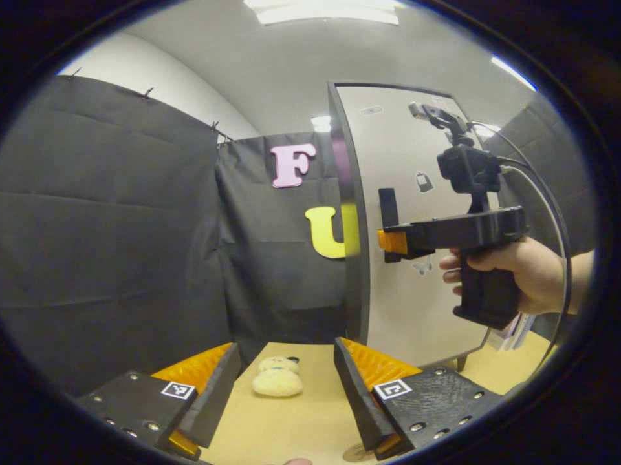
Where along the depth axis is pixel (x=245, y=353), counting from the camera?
Roughly 101.4 cm.

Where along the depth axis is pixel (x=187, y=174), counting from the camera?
Roughly 88.5 cm.

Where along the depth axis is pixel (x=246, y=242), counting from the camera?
Roughly 104.7 cm.

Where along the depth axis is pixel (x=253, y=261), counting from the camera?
Roughly 103.7 cm.

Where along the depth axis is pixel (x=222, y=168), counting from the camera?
Roughly 111.5 cm.

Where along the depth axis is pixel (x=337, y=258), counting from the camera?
Roughly 105.0 cm.

